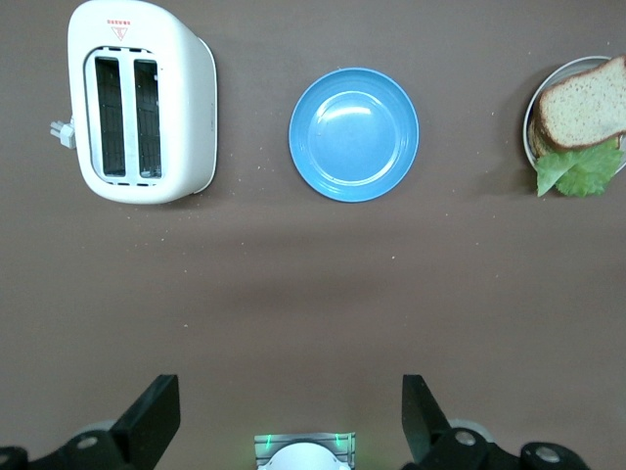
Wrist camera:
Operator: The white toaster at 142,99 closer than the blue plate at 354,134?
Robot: yes
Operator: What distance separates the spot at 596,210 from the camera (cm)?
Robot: 65.2 cm
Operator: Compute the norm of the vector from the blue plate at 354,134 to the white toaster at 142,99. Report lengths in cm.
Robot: 30.5 cm
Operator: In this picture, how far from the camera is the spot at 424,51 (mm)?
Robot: 575 mm
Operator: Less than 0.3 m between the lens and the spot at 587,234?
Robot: no
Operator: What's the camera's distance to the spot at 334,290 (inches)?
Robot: 26.1 in
